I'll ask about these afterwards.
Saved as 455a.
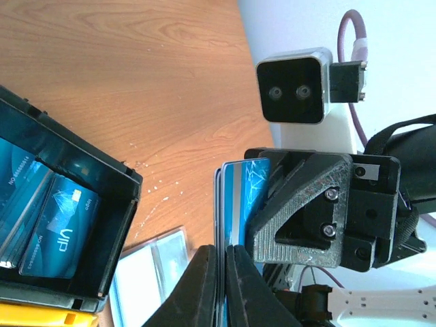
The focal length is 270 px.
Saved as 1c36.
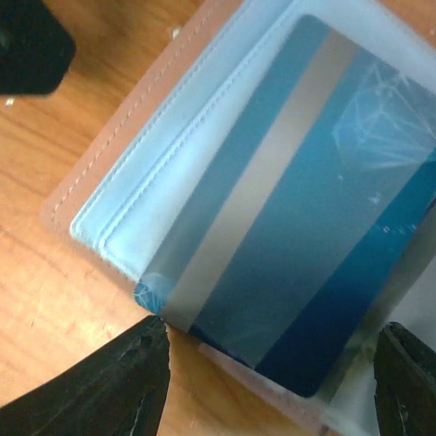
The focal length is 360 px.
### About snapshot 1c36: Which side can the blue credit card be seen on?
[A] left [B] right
[B]

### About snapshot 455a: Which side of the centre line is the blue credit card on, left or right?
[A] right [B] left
[B]

